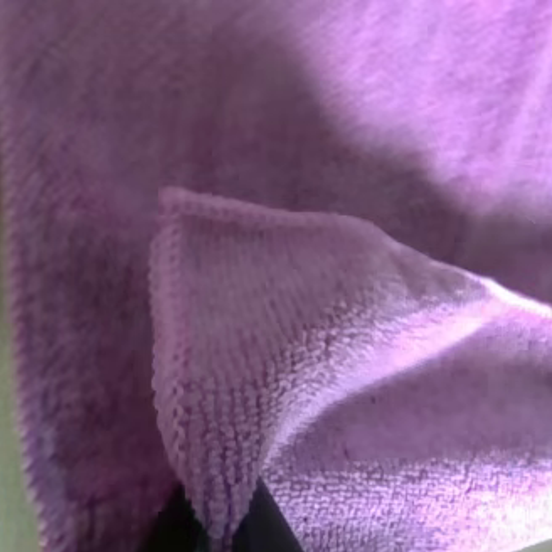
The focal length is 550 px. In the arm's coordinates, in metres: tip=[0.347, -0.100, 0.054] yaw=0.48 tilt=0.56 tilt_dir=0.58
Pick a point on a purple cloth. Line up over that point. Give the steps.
Purple cloth: at (478, 123)
Going straight down, the gripper lands at: (84, 347)
Offset right in the image ≈ 0.139 m
Offset up in the image ≈ 0.053 m
Image right, in the arm's axes = (cos(yaw), sin(yaw)) = (cos(0.48), sin(0.48)) = (0.887, 0.462)
Image up, in the arm's axes = (-sin(yaw), cos(yaw)) = (-0.462, 0.887)
Move = offset right × image right + offset up × image up = 0.139 × (0.887, 0.462) + 0.053 × (-0.462, 0.887) = (0.099, 0.111) m
New position = tip + move = (0.347, -0.100) + (0.099, 0.111) = (0.446, 0.011) m
Distance to move = √(0.099² + 0.111²) = 0.149 m
Already lined up (within 0.02 m)? 0.149 ≥ 0.02, so no
